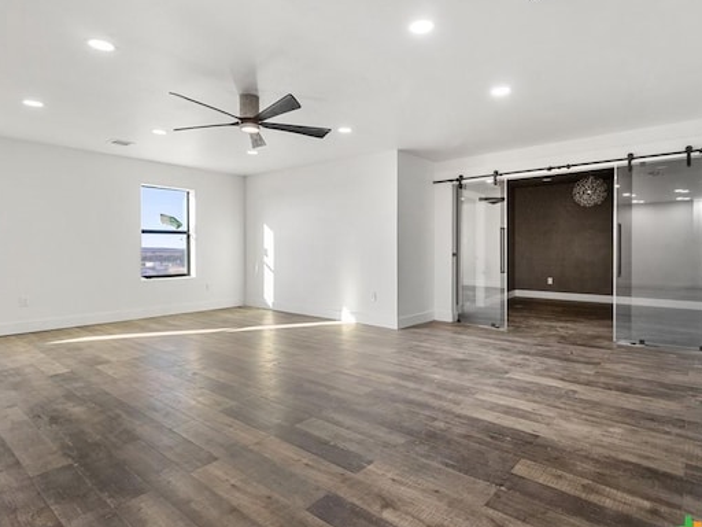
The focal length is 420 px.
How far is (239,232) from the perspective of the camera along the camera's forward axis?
8.42 meters

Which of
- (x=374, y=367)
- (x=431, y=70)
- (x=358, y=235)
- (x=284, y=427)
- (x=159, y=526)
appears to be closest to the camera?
(x=159, y=526)

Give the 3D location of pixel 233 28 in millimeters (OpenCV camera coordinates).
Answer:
(-744, -1496, 2682)

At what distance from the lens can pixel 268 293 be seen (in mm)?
8060

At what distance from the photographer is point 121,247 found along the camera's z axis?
6722 millimetres

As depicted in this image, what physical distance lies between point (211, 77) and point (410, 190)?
3493 mm

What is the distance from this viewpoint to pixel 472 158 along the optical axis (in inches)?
250

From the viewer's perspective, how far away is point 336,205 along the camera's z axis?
6.82m

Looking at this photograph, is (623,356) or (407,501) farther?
(623,356)

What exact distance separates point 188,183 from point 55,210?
211 centimetres

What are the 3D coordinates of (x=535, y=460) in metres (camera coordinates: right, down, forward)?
(1.03, 1.09, 2.32)

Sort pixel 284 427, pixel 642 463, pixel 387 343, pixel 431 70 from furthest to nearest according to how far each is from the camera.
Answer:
pixel 387 343 → pixel 431 70 → pixel 284 427 → pixel 642 463

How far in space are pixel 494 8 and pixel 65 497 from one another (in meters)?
3.45

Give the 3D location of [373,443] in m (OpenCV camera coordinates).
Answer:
(0.14, 1.09, 2.54)

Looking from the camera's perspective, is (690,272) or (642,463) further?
(690,272)

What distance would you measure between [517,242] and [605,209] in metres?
1.84

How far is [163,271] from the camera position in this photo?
24.4 ft

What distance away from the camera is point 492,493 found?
2.02 meters

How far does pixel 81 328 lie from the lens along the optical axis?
20.0 ft

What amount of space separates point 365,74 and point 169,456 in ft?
9.97

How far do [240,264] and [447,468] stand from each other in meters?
6.90

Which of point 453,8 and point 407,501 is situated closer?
point 407,501

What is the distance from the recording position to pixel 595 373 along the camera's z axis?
12.7ft
